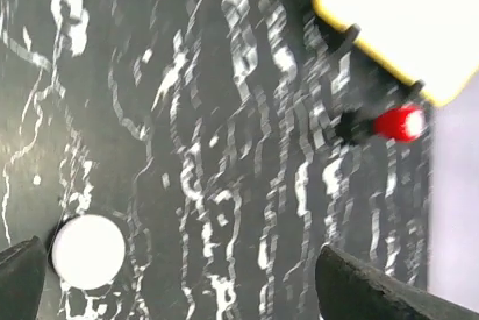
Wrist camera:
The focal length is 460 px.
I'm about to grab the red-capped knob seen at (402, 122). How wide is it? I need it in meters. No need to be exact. The real width of the red-capped knob seen at (402, 122) is roughly 0.03 m.
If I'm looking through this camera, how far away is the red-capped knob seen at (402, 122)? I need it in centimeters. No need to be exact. The depth of the red-capped knob seen at (402, 122) is 44 cm.
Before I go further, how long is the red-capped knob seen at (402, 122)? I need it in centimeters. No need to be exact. Measured along its longest side, the red-capped knob seen at (402, 122) is about 5 cm.
